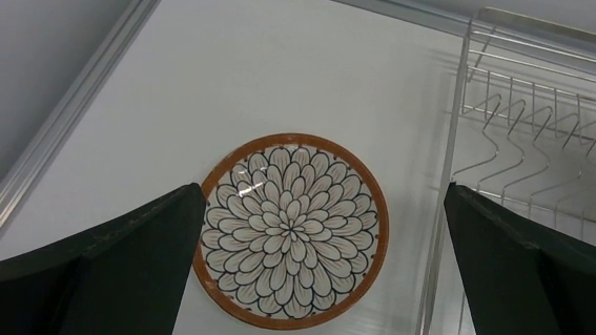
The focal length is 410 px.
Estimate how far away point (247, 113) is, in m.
0.514
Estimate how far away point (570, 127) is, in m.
0.540
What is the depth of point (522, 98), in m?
0.555
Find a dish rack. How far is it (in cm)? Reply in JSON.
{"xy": [550, 99], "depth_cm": 55.8}
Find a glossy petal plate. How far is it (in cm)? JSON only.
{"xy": [292, 246], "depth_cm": 43.5}
